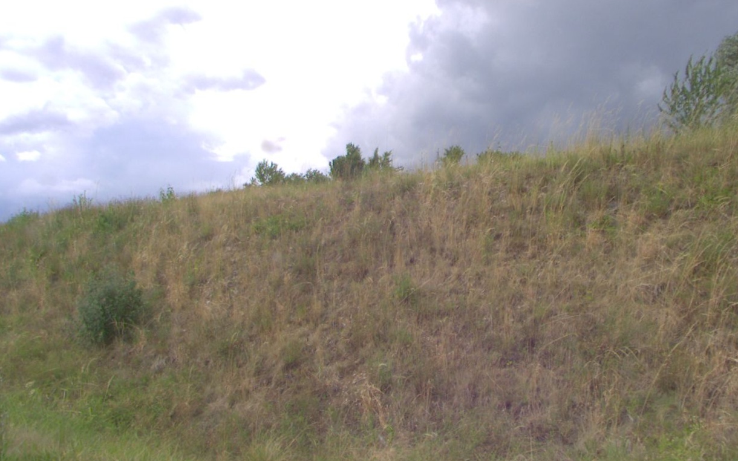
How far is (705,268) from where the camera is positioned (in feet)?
20.4

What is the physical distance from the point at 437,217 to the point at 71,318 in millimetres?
6102

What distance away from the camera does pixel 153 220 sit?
14.6 meters

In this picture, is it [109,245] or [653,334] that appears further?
[109,245]

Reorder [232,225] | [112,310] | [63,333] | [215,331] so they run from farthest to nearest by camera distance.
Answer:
[232,225] > [63,333] > [112,310] > [215,331]

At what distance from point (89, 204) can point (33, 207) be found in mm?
4425

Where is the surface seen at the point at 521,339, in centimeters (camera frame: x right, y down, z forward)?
(172, 118, 650)

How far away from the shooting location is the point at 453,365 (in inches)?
252

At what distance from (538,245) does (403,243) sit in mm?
2065

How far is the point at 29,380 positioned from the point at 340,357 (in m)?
4.74

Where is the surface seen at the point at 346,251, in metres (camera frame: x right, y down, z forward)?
(-0.35, 0.34, 9.66)

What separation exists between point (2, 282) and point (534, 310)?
1372 centimetres

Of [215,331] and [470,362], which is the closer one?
[470,362]

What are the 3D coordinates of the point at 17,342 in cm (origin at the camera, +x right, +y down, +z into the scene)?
(-591, 184, 1047)

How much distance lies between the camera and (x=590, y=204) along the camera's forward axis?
817 cm

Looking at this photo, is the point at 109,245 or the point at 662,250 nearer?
the point at 662,250

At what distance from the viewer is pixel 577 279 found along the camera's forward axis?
6846 mm

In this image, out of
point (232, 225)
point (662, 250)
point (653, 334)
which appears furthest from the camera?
point (232, 225)

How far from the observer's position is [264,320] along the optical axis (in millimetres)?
8494

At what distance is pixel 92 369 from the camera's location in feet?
30.4

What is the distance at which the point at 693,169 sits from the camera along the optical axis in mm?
7982

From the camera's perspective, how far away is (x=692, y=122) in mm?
9665

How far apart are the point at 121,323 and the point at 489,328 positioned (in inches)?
255
